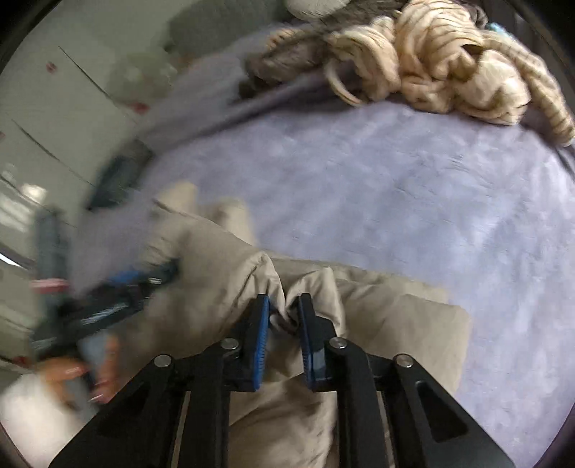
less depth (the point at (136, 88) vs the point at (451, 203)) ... the point at (451, 203)
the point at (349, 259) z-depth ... 20 cm
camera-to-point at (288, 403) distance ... 12 cm
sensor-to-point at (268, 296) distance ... 12 cm
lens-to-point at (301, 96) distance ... 31 cm
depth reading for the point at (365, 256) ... 19 cm
